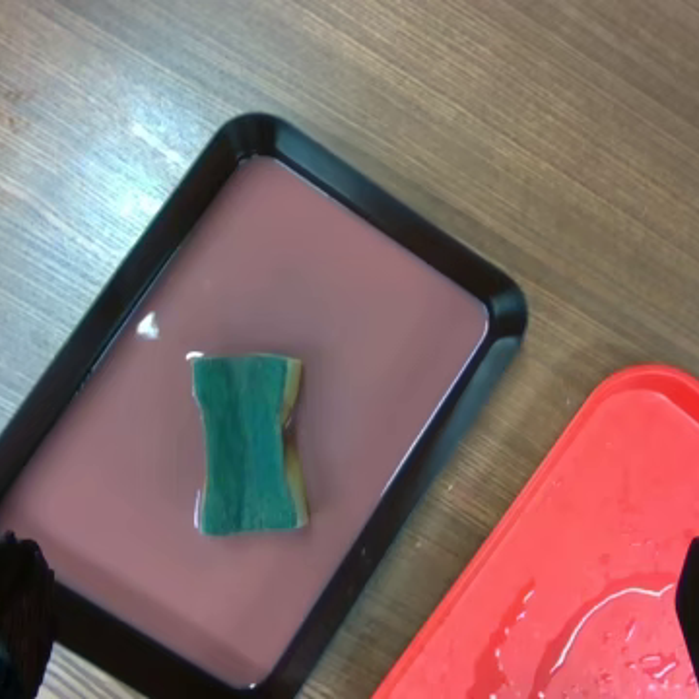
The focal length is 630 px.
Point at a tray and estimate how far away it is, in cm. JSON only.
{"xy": [552, 624], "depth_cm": 36.0}
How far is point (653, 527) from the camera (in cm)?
37.0
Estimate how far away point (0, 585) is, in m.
0.08
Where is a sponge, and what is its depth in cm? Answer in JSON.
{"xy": [245, 387], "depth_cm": 32.1}
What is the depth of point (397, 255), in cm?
36.0
